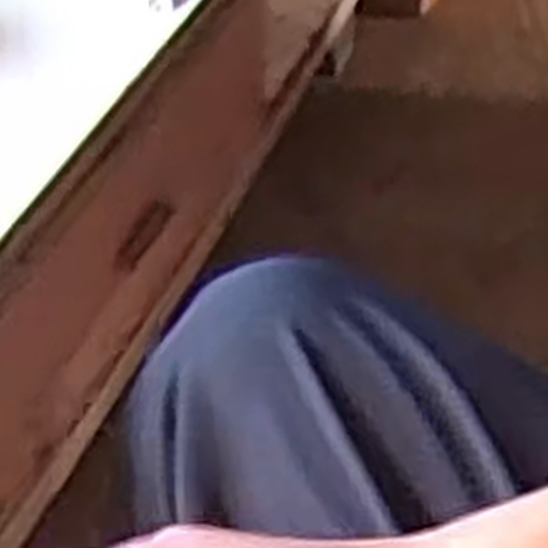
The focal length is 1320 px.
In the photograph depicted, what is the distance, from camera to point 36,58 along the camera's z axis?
2.537 feet

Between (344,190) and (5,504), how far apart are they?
0.52m

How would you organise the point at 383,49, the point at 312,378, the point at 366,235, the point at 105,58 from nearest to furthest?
the point at 312,378
the point at 105,58
the point at 366,235
the point at 383,49

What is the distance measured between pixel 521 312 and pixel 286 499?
0.73 meters

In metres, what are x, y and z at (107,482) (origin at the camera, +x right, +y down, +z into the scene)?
(-0.138, 0.173, 1.091)

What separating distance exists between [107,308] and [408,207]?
0.43m

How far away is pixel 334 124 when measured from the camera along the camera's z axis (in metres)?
1.36

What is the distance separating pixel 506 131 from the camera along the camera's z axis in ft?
4.71

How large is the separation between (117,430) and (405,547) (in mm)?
724

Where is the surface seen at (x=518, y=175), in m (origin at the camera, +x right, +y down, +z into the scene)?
(0.248, -0.102, 1.373)

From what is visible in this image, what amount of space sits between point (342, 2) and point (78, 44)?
700mm

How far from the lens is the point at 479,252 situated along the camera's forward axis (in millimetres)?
1278

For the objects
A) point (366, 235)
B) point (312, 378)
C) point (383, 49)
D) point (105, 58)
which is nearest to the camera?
point (312, 378)

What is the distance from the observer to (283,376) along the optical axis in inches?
20.55

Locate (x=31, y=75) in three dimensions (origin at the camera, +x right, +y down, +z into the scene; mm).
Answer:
(-145, -119, 776)

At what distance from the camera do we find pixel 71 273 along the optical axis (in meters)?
0.95

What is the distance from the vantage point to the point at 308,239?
129.5cm

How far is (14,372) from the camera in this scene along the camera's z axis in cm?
93.2

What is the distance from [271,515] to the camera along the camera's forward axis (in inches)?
21.05

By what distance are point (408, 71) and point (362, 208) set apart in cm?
25.0

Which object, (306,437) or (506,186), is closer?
(306,437)

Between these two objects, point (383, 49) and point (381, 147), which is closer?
point (381, 147)

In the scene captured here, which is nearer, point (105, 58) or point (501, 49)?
point (105, 58)
